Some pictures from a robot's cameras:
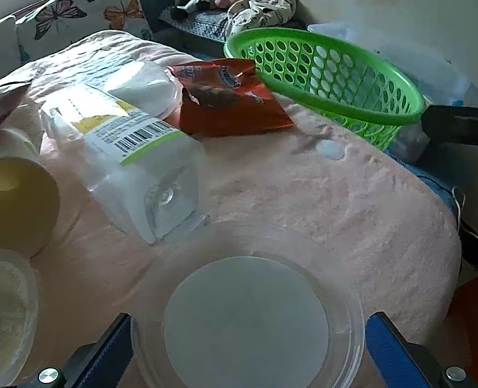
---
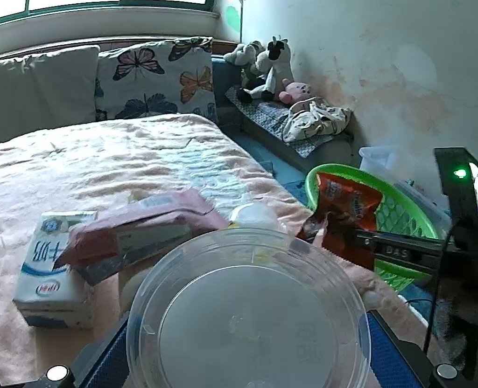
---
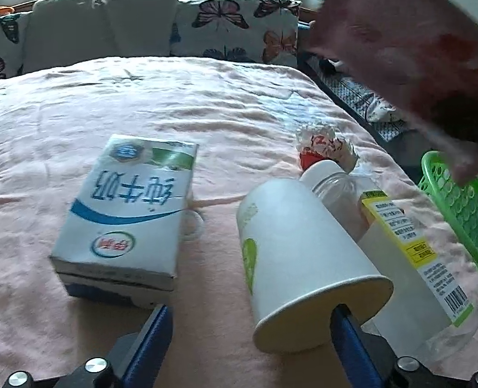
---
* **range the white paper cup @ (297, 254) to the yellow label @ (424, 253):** 0.09 m
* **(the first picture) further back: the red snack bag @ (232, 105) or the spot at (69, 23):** The spot at (69, 23)
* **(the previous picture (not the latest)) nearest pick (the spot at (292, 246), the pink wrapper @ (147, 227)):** The spot at (292, 246)
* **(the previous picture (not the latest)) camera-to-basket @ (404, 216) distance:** 0.51 m
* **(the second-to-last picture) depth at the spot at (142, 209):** 0.21 m
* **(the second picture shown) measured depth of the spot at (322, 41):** 1.23 m
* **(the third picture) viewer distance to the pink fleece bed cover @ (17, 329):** 0.11 m
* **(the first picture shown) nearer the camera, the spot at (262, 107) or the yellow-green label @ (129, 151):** The yellow-green label @ (129, 151)
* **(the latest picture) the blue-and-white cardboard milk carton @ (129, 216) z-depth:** 0.14 m
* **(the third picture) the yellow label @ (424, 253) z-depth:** 0.15 m
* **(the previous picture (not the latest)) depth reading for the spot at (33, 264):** 0.19 m
